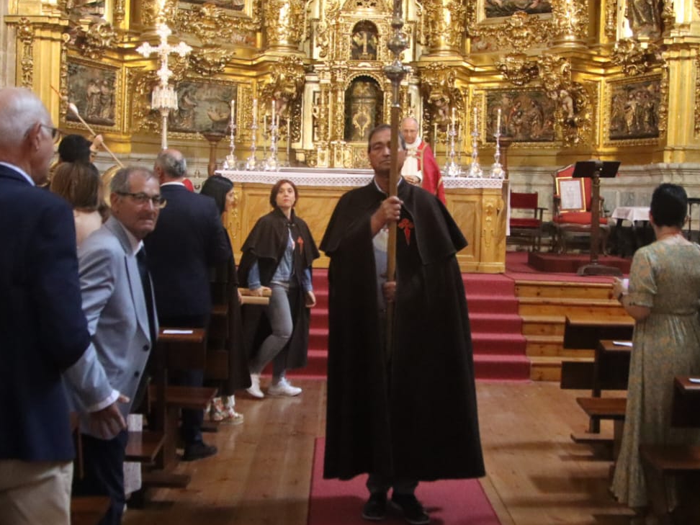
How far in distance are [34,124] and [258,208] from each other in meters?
9.10

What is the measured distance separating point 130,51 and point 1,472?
1348 centimetres

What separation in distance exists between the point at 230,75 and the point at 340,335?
1210 centimetres

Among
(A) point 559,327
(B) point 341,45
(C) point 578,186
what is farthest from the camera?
(B) point 341,45

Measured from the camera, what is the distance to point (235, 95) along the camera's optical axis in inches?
670

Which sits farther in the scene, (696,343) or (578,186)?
(578,186)

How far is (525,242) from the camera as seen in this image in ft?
53.0

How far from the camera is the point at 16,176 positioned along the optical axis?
298 centimetres

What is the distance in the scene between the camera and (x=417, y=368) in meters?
5.32

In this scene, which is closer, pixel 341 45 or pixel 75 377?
pixel 75 377

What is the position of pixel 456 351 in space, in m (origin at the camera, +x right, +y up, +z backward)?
(0.54, -0.45, -5.33)

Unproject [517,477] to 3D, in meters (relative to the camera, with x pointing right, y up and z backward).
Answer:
(1.02, -1.31, -6.45)

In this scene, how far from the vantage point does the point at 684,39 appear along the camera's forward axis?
1366 cm

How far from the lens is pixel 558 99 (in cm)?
1589

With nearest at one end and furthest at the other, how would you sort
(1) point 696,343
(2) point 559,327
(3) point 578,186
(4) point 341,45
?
(1) point 696,343, (2) point 559,327, (3) point 578,186, (4) point 341,45

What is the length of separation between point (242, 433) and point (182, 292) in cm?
159

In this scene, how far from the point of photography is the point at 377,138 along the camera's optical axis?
5400mm

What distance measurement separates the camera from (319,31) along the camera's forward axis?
56.2 ft

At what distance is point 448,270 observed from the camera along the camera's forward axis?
538 centimetres

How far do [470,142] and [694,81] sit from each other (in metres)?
4.13

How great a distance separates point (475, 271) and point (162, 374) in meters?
6.76

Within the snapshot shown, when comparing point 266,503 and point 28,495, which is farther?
point 266,503

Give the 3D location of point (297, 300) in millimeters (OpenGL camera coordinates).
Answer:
(-425, -310, -8651)
